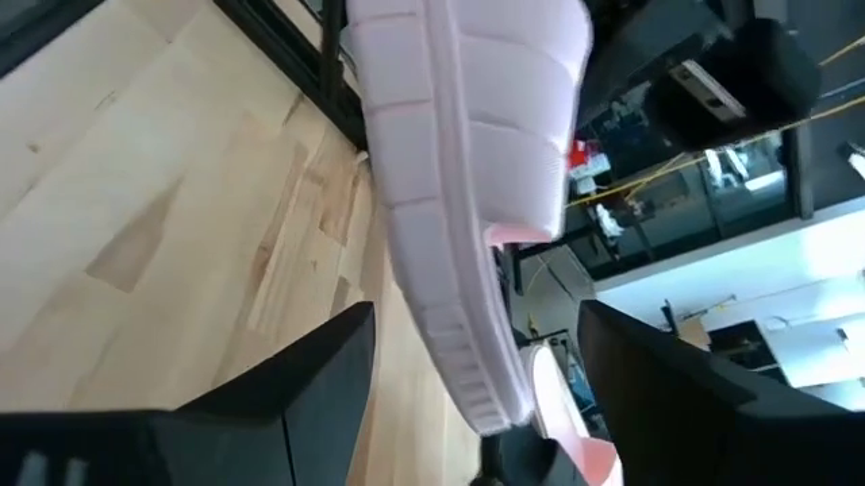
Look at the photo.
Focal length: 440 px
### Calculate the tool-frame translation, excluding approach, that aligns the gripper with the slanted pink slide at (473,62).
2 mm left, 60 mm up

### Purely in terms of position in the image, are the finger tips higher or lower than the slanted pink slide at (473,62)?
lower

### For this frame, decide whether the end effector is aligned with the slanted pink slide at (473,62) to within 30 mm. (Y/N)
N

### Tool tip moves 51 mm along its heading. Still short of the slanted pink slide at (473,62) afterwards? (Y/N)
N

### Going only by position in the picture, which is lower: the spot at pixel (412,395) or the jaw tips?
the spot at pixel (412,395)

